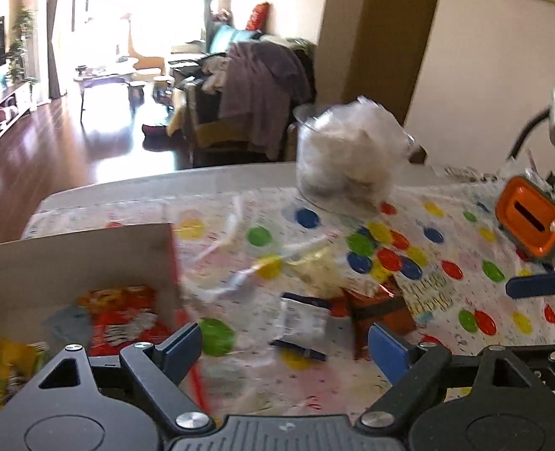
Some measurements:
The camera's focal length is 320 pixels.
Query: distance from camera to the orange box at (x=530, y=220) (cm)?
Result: 53.7 cm
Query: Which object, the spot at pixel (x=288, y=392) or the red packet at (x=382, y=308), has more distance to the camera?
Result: the red packet at (x=382, y=308)
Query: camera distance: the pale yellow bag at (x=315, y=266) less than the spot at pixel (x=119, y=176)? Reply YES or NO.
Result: YES
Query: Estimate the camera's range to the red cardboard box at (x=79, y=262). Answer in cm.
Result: 31.2 cm
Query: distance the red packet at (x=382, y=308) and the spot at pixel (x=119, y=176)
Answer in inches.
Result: 85.3 in
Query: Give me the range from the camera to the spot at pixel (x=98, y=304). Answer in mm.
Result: 294 mm
